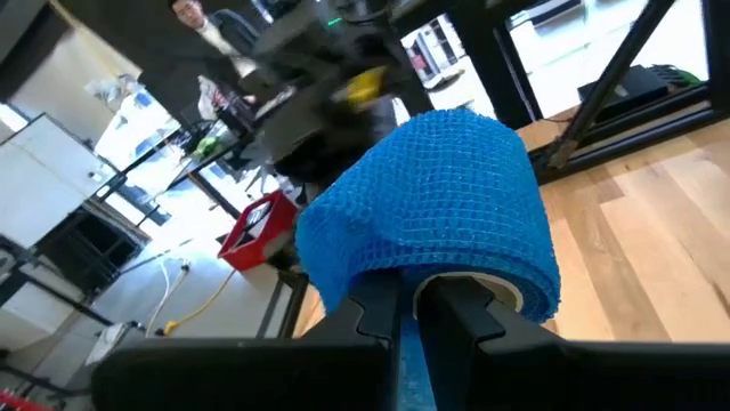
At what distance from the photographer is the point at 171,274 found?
349.0 cm

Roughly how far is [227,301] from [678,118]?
2.54 m

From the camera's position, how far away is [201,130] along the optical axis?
2.85m

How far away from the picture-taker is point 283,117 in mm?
239

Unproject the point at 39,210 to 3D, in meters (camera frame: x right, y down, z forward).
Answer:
(-2.880, 0.012, 3.192)

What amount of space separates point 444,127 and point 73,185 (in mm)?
4327

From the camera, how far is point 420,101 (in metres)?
0.56

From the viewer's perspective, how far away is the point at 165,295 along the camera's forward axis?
320.6 centimetres

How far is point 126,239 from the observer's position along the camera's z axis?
4.03 metres

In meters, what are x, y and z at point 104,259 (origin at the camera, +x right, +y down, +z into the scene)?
(-2.804, 0.537, 3.879)

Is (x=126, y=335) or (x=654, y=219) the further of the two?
(x=126, y=335)

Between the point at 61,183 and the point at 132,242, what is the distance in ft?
3.21

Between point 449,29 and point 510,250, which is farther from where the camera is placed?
point 449,29

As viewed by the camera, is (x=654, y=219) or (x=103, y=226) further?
(x=103, y=226)

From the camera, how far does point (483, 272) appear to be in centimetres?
8.7

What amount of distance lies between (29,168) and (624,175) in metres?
4.28

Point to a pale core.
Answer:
(504,296)

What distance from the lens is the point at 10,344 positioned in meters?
3.46
